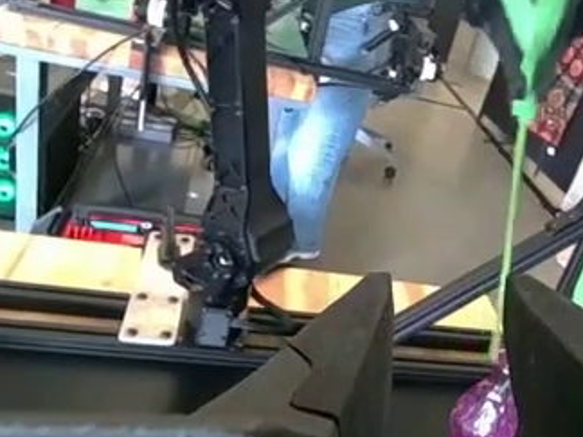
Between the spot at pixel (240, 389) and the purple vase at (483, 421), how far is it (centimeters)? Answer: about 50.7 cm
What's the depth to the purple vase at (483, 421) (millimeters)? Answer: about 511 mm
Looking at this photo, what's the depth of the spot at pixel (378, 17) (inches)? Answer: about 66.6 in
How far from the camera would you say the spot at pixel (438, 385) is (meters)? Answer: about 0.612 m
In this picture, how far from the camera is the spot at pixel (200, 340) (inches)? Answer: about 23.0 in
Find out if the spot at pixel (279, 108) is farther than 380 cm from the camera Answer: no
